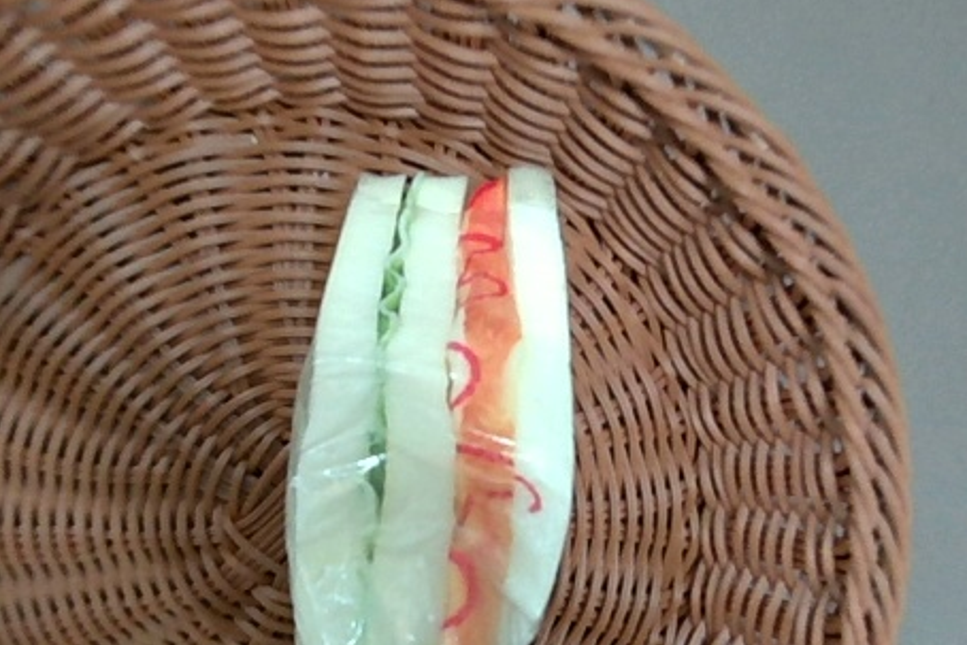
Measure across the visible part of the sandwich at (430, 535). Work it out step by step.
Actual span ~ 4.9 cm
Endpoints: (286, 535), (565, 535)
Apparent span = 565 - 286 = 279 px
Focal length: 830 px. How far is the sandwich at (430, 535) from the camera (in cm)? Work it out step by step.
Distance = focal length * actual span / apparent span = 830 * 4.9 / 279 = 14.6 cm
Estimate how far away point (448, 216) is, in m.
0.17
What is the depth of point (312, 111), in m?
0.22
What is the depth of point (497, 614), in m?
0.14
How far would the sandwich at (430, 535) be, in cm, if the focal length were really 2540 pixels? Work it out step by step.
Distance = focal length * actual span / apparent span = 2540 * 4.9 / 279 = 44.6 cm
